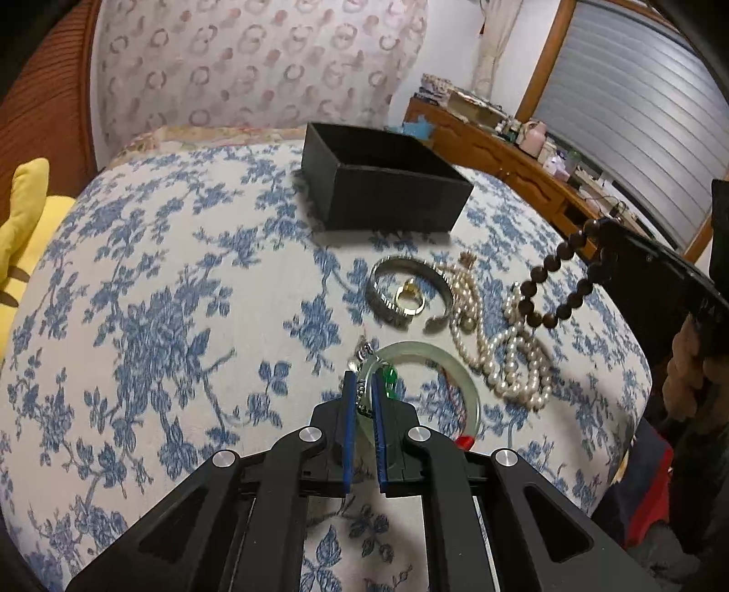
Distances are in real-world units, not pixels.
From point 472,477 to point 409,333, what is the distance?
0.111m

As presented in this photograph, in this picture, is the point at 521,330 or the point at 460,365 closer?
the point at 460,365

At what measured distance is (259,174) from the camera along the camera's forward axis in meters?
0.254

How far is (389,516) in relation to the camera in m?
0.101

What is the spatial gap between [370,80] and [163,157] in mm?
2019

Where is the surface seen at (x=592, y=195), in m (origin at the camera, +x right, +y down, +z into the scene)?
(1.341, -0.672, 1.128)

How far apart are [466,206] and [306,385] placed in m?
0.299

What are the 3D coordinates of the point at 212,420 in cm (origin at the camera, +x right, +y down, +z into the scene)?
(-7.0, 5.1, 10.9)

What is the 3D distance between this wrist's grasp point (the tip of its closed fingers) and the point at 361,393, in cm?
0.7

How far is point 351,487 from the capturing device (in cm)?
10.7

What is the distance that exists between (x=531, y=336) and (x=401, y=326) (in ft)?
0.363

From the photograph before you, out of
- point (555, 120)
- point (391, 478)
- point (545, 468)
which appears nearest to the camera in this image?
point (391, 478)

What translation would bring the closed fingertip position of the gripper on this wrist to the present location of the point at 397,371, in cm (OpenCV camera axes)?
(1.9, -0.1, 2.1)

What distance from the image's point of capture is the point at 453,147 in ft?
5.168

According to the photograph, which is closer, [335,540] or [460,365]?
[335,540]

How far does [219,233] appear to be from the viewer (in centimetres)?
18.5

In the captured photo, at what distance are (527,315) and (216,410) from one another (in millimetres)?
222

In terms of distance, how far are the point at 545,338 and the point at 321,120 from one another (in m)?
2.159

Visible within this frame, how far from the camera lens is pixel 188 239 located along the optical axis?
0.572 ft

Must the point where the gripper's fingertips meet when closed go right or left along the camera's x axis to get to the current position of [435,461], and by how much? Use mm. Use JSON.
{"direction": "right", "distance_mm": 19}

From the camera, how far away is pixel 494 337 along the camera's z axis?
0.598 ft

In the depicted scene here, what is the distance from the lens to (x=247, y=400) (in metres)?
0.120

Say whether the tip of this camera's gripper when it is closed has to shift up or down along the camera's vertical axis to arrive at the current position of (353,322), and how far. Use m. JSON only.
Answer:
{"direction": "up", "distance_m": 0.027}

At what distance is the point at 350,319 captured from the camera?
0.544ft

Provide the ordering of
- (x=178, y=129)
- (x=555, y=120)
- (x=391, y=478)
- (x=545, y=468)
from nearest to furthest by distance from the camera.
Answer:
(x=391, y=478) → (x=545, y=468) → (x=178, y=129) → (x=555, y=120)

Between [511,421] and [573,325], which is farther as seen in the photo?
[573,325]

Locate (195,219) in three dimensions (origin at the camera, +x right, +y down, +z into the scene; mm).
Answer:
(-137, -74, 190)
